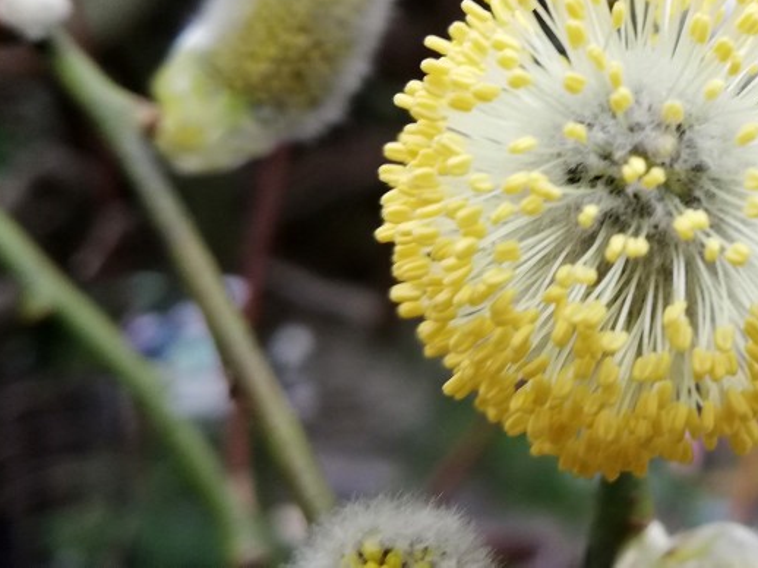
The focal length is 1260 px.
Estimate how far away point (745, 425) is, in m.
0.055
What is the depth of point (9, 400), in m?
0.120
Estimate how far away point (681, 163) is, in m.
0.058
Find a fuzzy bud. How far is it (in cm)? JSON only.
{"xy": [291, 9], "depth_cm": 7.1}
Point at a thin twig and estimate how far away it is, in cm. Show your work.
Pixel: (195, 270)
Edges: (63, 32), (327, 507)
Span in pixels = √((327 - 63)² + (507 - 32)²) = 543 px
Real span ≈ 2.9 cm
Distance from the camera = focal length × real span / span in pixels = 1260 × 2.9 / 543 = 6.7 cm
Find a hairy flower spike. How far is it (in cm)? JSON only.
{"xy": [637, 207], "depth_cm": 5.7}
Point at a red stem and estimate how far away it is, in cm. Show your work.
Pixel: (252, 303)
Edges: (240, 494), (278, 148)
Span in pixels = √((278 - 240)² + (494 - 148)²) = 348 px
Real span ≈ 2.7 cm
Distance from the camera = focal length × real span / span in pixels = 1260 × 2.7 / 348 = 9.8 cm
